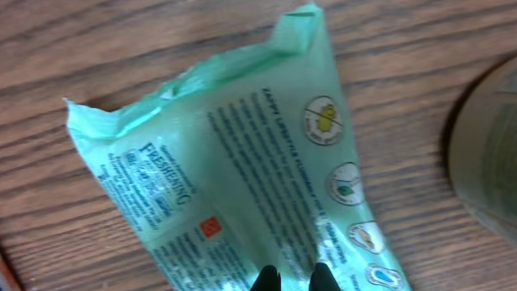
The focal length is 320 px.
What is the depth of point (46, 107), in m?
0.102
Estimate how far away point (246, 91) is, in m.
0.079
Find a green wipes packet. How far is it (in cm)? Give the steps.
Position in the image: (259, 178)
Edge pixels: (150, 254), (360, 175)
Apparent size = sqrt((360 - 150)**2 + (254 - 175)**2) = 224 px
Real size ~ 6.5 cm
Depth = focal length * real size / apparent size = 320 * 6.5 / 224 = 9.3 cm
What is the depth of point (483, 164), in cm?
9.2
